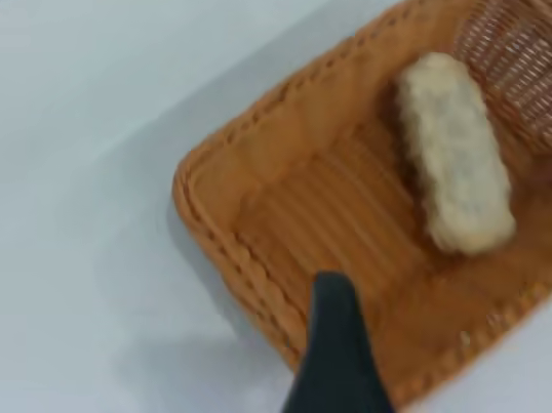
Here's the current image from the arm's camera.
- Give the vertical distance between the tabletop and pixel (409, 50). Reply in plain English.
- It's 5.8 cm up.
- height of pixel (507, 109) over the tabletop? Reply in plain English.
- It's 1.8 cm up.
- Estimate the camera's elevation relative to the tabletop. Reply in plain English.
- The camera is at 46.7 cm.
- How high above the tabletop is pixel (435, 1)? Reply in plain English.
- Its height is 9.6 cm.
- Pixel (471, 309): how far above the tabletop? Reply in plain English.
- Its height is 6.5 cm.
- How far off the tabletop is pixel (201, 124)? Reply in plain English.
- It's 0.0 cm up.
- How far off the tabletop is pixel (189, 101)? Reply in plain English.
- It's 0.0 cm up.
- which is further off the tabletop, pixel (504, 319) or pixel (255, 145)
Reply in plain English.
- Pixel (504, 319) is higher.
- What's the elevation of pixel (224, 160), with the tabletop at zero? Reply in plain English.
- Its height is 7.3 cm.
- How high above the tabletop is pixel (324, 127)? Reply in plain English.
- Its height is 3.4 cm.
